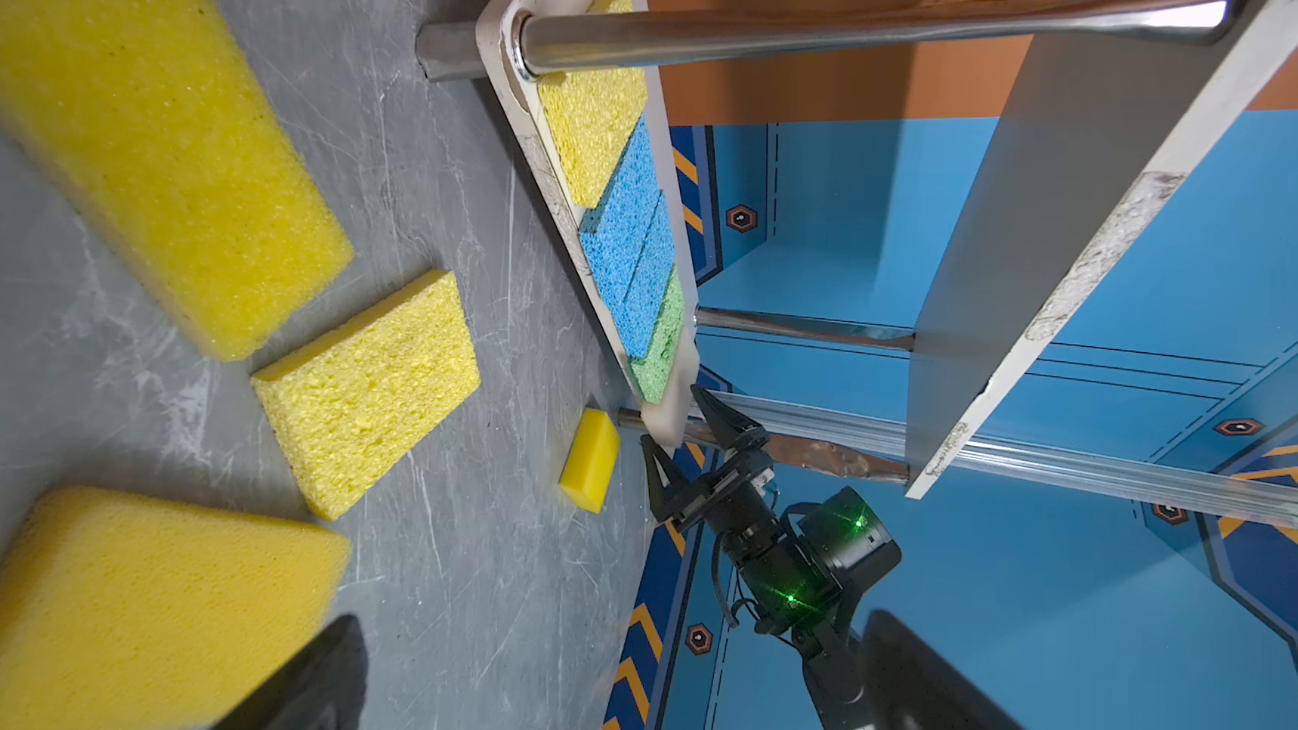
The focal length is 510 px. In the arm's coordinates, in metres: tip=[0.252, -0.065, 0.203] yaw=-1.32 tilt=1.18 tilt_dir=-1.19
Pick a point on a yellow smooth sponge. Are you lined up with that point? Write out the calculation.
Yellow smooth sponge: at (146, 604)
Going straight down, the gripper lands at: (44, 441)
Offset right in the picture ≈ 0.000 m
Offset up in the picture ≈ -0.053 m
Picture right, in the arm's axes = (cos(yaw), sin(yaw)) = (cos(-1.32), sin(-1.32)) = (0.248, -0.969)
Picture up, in the arm's axes = (-sin(yaw), cos(yaw)) = (0.969, 0.248)
Move = offset right * picture right + offset up * picture up = 0.000 * (0.248, -0.969) + (-0.053) * (0.969, 0.248) = (-0.051, -0.013) m
New position = tip + move = (0.252, -0.065) + (-0.051, -0.013) = (0.201, -0.078) m
Length of the move = sqrt((-0.051)^2 + (-0.013)^2) = 0.053 m
Lined up (within 0.02 m)? 0.053 >= 0.02, so no
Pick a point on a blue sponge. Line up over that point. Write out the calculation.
Blue sponge: at (635, 318)
Going straight down, the gripper lands at: (44, 441)
Offset right in the picture ≈ 0.319 m
Offset up in the picture ≈ -0.037 m, ignoring height (the point only appears above the landing spot because of the viewpoint)
Picture right, in the arm's axes = (cos(yaw), sin(yaw)) = (cos(-1.32), sin(-1.32)) = (0.248, -0.969)
Picture up, in the arm's axes = (-sin(yaw), cos(yaw)) = (0.969, 0.248)
Move = offset right * picture right + offset up * picture up = 0.319 * (0.248, -0.969) + (-0.037) * (0.969, 0.248) = (0.043, -0.318) m
New position = tip + move = (0.252, -0.065) + (0.043, -0.318) = (0.295, -0.383) m
Length of the move = sqrt(0.043^2 + (-0.318)^2) = 0.321 m
Lined up before moving (within 0.02 m)? 0.321 >= 0.02, so no
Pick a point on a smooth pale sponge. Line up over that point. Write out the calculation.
Smooth pale sponge: at (650, 369)
Going straight down, the gripper lands at: (44, 441)
Offset right in the picture ≈ 0.362 m
Offset up in the picture ≈ -0.096 m, ignoring height (the point only appears above the landing spot because of the viewpoint)
Picture right, in the arm's axes = (cos(yaw), sin(yaw)) = (cos(-1.32), sin(-1.32)) = (0.248, -0.969)
Picture up, in the arm's axes = (-sin(yaw), cos(yaw)) = (0.969, 0.248)
Move = offset right * picture right + offset up * picture up = 0.362 * (0.248, -0.969) + (-0.096) * (0.969, 0.248) = (-0.003, -0.375) m
New position = tip + move = (0.252, -0.065) + (-0.003, -0.375) = (0.249, -0.440) m
Length of the move = sqrt((-0.003)^2 + (-0.375)^2) = 0.375 m
Lined up before moving (within 0.02 m)? 0.375 >= 0.02, so no
